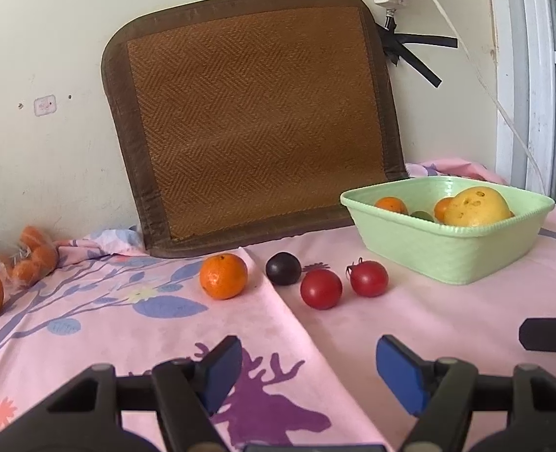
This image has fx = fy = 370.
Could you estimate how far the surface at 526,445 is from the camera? About 0.047 m
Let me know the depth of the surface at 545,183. About 0.525 m
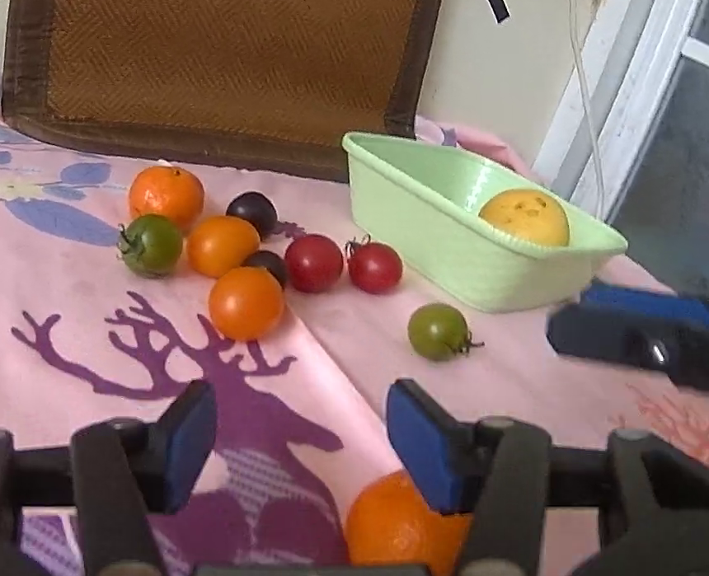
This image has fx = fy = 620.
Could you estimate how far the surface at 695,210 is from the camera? About 0.630 m
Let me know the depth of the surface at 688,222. About 0.640 m
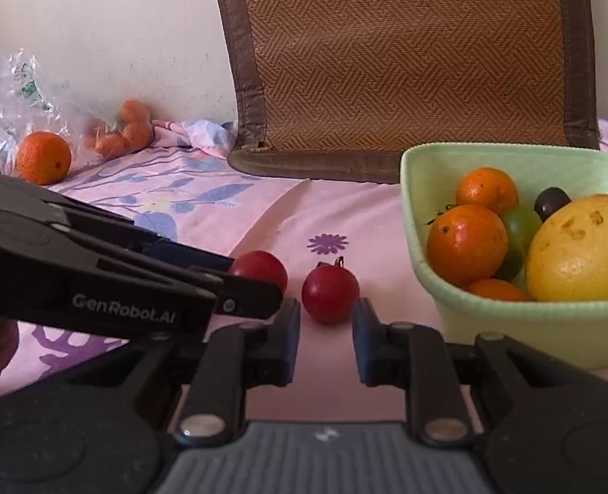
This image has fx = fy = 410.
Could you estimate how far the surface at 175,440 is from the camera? About 0.055 m
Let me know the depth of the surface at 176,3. About 0.427 m
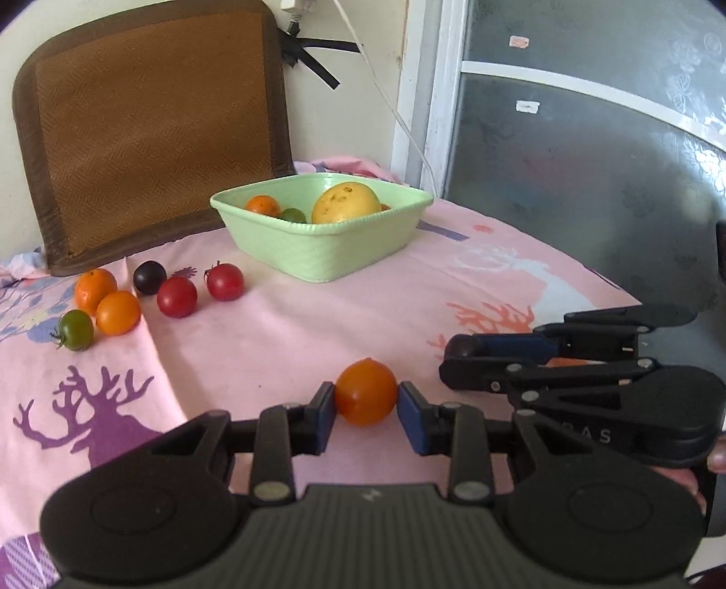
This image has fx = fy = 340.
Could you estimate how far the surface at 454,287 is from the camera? About 0.279 m
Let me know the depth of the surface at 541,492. About 0.054 m
